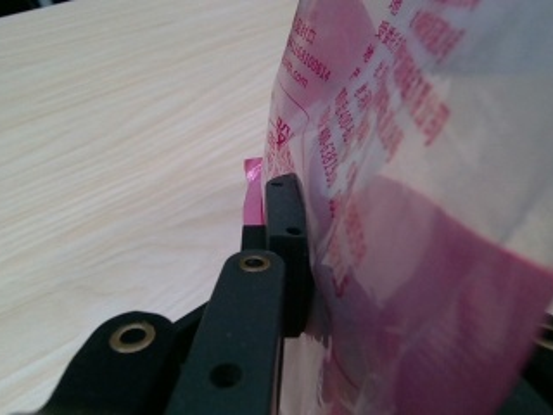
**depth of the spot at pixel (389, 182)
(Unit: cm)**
Depth: 6.6 centimetres.

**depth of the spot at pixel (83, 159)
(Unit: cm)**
Depth: 23.3 centimetres.

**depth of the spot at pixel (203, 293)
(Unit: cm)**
Depth: 17.5 centimetres.

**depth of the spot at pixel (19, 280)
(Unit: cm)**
Depth: 17.9 centimetres.

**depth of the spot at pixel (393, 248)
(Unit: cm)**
Depth: 6.5 centimetres.

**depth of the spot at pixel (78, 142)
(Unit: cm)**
Depth: 24.4 centimetres.

